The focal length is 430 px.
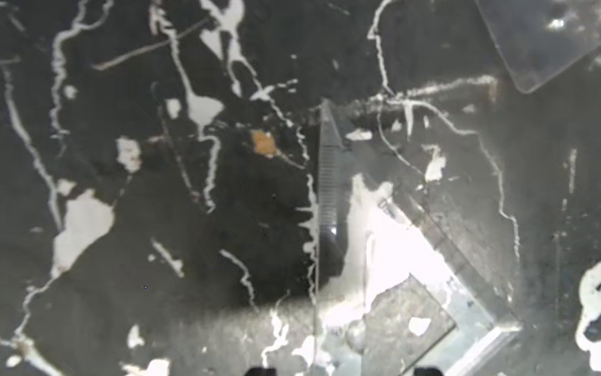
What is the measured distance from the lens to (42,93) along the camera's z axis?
105 millimetres

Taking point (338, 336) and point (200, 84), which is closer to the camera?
point (200, 84)

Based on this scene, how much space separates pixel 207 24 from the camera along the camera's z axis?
101mm

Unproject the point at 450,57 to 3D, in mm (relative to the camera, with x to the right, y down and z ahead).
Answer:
(38, -31, 104)

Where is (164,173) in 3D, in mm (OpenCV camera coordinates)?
(-33, -4, 111)

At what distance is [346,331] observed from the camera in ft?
0.411

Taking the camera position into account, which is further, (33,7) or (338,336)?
(338,336)

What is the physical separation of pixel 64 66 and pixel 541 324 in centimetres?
14.4

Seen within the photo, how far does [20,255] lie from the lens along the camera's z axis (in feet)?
0.382

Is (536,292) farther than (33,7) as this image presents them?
Yes

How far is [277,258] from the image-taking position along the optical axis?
0.388ft

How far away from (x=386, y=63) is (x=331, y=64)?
0.014m

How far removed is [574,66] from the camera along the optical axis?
0.105 m

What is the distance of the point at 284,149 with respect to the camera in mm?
110

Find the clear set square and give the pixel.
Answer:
(387, 251)

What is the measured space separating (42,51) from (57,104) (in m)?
0.011

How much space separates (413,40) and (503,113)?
1.22 inches

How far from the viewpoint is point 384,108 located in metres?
0.108
